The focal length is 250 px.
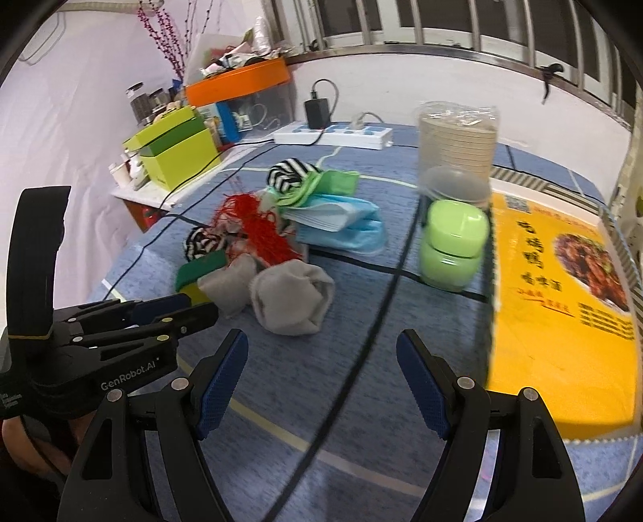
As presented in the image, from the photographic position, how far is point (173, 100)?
781mm

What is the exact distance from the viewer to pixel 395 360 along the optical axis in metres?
0.158

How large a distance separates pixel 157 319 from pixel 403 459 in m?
0.174

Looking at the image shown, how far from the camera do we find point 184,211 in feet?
1.160

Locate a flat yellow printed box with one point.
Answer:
[563,304]

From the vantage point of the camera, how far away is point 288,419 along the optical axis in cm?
14.1

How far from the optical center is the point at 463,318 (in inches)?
6.63

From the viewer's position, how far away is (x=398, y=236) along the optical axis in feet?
0.791

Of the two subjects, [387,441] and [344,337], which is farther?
[344,337]

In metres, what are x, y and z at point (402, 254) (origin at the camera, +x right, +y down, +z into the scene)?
(0.078, -0.014, 0.224)

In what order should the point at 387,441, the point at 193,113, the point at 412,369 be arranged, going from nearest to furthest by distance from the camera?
1. the point at 412,369
2. the point at 387,441
3. the point at 193,113

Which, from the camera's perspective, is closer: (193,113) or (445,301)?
(445,301)

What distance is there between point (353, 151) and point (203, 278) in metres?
0.338

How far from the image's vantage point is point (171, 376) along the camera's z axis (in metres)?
0.169

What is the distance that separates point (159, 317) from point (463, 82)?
0.682m

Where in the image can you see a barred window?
(402, 24)

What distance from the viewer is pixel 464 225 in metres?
0.156

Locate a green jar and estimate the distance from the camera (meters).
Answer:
[451,245], 0.158 meters

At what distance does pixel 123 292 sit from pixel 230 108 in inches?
22.73

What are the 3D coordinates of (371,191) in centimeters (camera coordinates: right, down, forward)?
(6.6, -10.0, 30.3)
